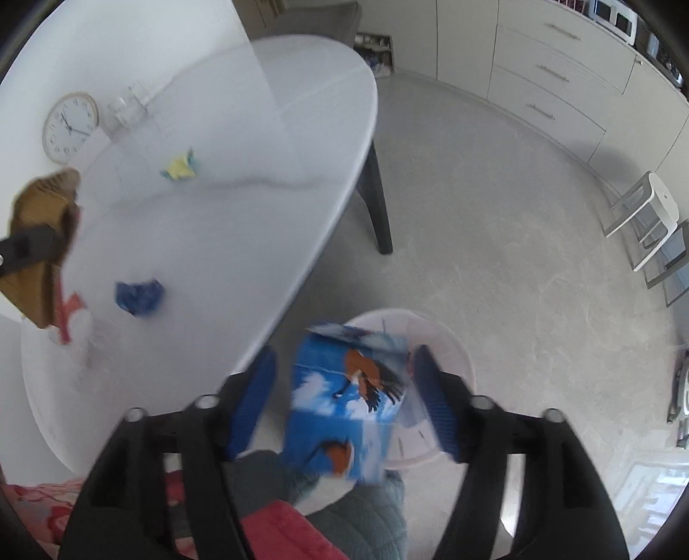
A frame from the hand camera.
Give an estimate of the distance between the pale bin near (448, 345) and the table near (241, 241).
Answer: 33.3 centimetres
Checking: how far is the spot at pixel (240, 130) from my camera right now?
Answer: 30.3 centimetres
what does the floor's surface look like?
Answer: it's a pale grey with a faint mottled look.
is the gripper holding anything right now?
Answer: yes, it looks like it has a blue packet or sheet with a bird picture between its fingers.
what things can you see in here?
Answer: there's a white table with crumpled bits on it, a clock, a round pale bin, white drawers, some stools and a colourful packet or sheet.
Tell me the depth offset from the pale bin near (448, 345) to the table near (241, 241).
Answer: -16.4 centimetres
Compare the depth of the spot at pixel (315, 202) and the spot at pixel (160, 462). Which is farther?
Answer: the spot at pixel (315, 202)
